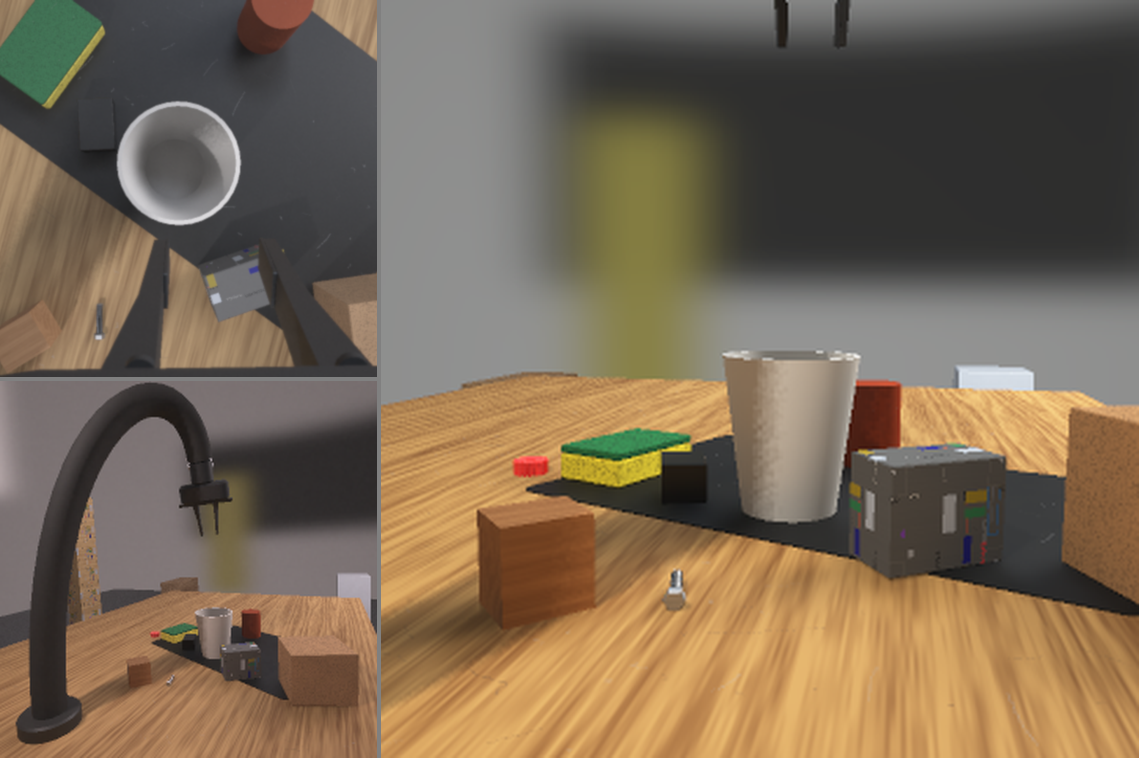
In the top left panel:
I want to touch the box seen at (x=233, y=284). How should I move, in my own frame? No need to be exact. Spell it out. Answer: Right: three centimetres, down: thirteen centimetres, forward: twenty centimetres
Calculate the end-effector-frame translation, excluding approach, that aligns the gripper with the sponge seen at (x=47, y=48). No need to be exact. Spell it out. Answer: Left: thirteen centimetres, up: six centimetres
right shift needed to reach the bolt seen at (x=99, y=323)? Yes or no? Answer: No
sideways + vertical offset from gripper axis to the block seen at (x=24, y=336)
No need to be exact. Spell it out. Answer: Left: fourteen centimetres, down: seventeen centimetres
